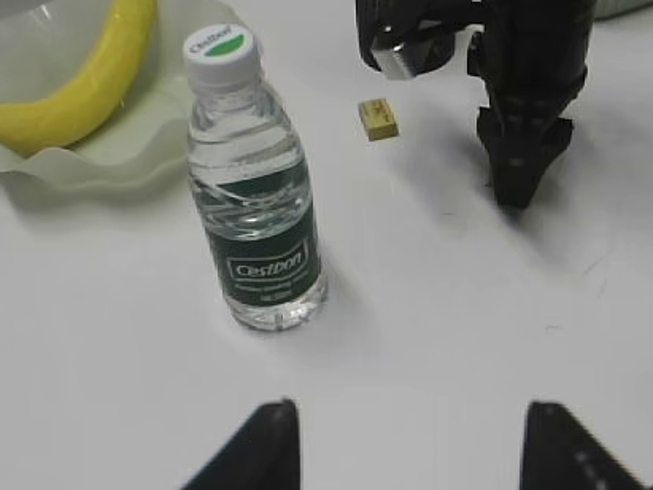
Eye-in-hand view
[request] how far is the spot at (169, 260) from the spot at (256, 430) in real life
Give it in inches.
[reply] My estimate is 15.5 inches.
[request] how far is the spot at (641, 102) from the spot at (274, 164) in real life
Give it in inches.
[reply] My estimate is 12.5 inches.
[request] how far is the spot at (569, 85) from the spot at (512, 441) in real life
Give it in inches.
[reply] My estimate is 7.7 inches.
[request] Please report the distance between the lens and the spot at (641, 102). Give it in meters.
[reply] 0.551 meters from the camera.
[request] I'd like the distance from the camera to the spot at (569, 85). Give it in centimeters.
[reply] Around 42.4 centimeters.
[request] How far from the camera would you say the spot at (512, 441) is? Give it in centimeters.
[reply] Roughly 38.2 centimeters.
